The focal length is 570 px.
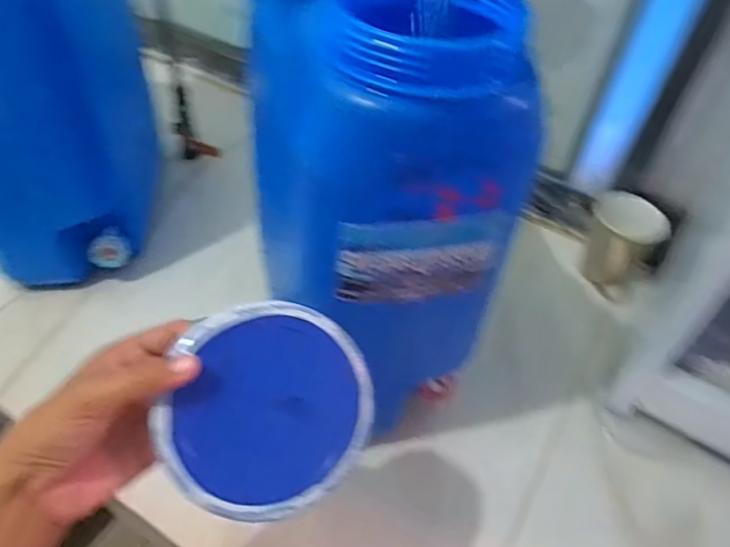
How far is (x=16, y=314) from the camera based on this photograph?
650mm

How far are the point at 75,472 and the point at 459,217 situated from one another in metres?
0.259

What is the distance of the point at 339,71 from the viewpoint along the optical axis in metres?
0.312

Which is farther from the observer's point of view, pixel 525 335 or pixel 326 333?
pixel 525 335

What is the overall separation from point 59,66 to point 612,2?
567mm

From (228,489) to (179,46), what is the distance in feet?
2.287

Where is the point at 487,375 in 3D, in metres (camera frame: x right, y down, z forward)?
(0.133, 0.112, 0.623)

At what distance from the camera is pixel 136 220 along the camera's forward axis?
703 millimetres

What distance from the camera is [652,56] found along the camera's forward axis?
62.4 centimetres

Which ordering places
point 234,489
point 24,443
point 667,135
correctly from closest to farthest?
point 24,443
point 234,489
point 667,135

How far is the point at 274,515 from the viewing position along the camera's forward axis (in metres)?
0.315

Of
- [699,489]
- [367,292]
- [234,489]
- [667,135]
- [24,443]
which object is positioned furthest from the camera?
[667,135]

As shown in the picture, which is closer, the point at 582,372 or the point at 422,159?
the point at 422,159

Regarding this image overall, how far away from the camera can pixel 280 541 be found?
0.506 metres

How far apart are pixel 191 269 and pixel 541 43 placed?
1.632 ft

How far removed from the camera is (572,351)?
665mm

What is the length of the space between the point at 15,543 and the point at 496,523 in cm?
39.5

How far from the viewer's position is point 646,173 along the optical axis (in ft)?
2.426

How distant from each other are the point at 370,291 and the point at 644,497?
0.373 m

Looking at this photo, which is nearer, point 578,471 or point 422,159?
point 422,159

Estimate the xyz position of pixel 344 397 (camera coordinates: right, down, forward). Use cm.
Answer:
(-1.2, 7.3, 33.2)

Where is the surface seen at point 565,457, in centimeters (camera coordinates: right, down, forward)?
(20.1, 18.5, 57.2)

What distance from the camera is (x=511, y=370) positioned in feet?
2.081
